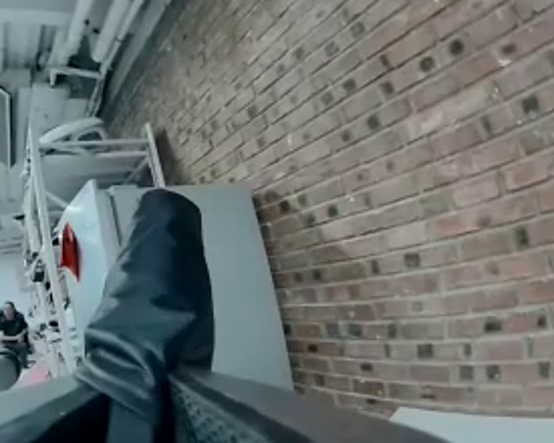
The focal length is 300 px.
> The point at 27,81 is how far from the camera, in inches? Tell me briefly.
55.2 inches.
> Compare the point at 393,37 with the point at 83,3: which one is closer to the camera? Tell me briefly.
The point at 393,37.
> Find the distance between the point at 373,59 and the camera. In inches, please. Answer in a sentence.
Its depth is about 31.0 inches.
> Estimate how far from the lens the point at 33,202 is. In inches, please. Tell me briefly.
Estimated at 53.4 inches.
